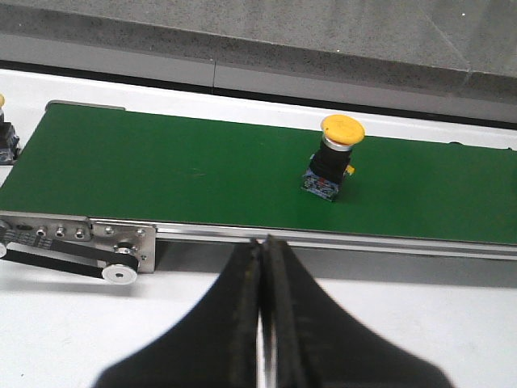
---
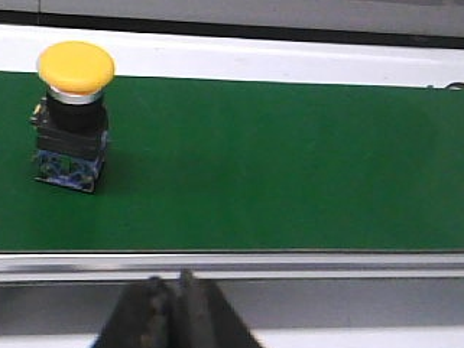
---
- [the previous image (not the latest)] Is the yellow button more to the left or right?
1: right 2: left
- 1
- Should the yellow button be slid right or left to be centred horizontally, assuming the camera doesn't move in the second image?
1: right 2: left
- 1
